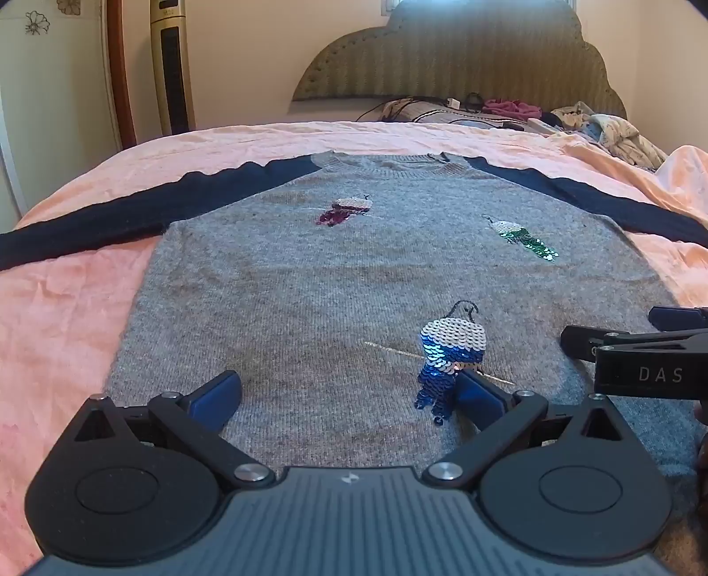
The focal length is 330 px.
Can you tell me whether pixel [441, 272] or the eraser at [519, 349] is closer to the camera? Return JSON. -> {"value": null}
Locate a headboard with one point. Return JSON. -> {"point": [460, 53]}
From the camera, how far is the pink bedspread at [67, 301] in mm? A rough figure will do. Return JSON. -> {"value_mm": 181}
